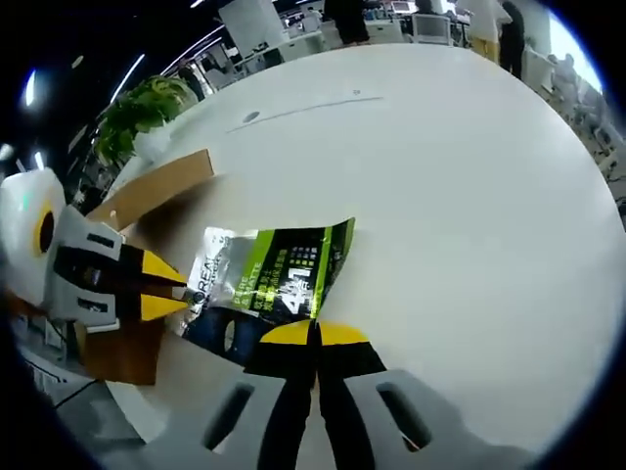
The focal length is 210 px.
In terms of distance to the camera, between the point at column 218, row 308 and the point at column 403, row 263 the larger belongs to the point at column 218, row 308.
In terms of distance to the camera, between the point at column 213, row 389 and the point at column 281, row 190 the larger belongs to the point at column 281, row 190.
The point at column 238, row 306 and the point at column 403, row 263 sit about 12.9 cm from each other.
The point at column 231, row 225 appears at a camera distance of 20.3 cm.
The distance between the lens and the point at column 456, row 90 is 22.2 cm.
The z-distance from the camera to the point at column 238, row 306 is 14.9 cm.
